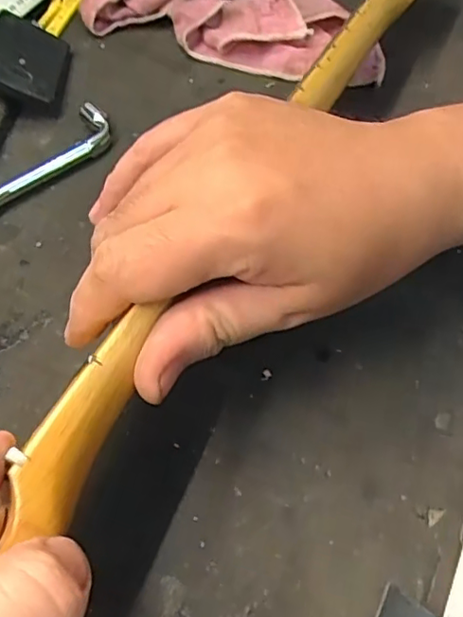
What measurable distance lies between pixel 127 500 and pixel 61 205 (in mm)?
174

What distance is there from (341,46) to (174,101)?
0.13 metres

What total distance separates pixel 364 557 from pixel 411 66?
336 millimetres

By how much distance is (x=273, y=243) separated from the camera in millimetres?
192

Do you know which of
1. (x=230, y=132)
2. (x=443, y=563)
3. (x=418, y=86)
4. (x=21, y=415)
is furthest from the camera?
(x=418, y=86)

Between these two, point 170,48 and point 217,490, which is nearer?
point 217,490

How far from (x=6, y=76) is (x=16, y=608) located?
321 millimetres

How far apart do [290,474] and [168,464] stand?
51mm

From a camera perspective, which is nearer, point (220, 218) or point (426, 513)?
point (220, 218)

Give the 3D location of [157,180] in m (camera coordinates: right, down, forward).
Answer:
(-0.027, -0.048, 0.211)

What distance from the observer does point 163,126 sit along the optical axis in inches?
9.44

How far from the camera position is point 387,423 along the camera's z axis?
26.1 cm

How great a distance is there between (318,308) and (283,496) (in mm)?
81

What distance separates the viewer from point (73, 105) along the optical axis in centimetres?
37.3

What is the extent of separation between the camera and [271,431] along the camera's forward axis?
25.6cm

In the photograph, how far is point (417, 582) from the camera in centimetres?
22.6

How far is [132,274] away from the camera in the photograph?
19.6 cm

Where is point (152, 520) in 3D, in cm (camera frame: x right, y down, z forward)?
(-3.1, 8.3, 23.3)

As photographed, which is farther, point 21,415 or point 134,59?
point 134,59

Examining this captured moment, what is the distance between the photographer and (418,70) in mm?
397

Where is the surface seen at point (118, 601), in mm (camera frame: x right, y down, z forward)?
(-41, 106, 216)

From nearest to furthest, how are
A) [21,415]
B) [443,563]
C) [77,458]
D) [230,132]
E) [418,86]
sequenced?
[77,458] < [230,132] < [443,563] < [21,415] < [418,86]

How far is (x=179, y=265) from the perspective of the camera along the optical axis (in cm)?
19.3
